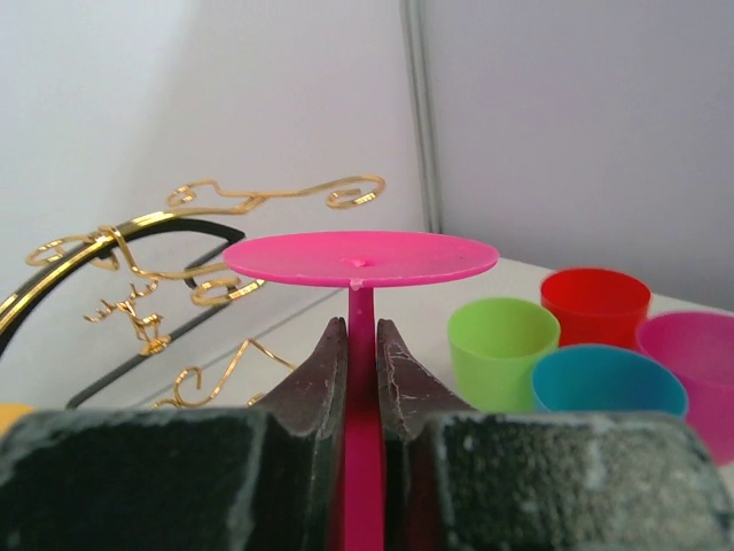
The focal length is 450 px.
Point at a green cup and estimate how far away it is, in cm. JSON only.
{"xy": [500, 335], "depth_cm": 37.7}
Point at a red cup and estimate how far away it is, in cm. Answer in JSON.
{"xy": [600, 304], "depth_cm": 39.2}
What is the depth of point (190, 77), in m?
0.56
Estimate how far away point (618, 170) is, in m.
0.65
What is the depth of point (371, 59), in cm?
74.6
